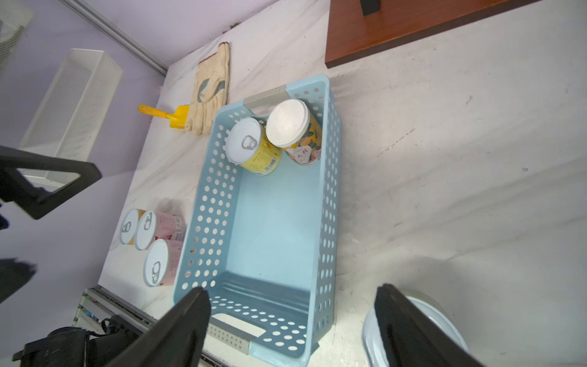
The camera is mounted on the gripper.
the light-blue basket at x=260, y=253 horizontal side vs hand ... left
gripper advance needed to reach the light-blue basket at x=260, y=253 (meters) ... 0.181
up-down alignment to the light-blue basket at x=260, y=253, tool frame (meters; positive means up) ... -0.155
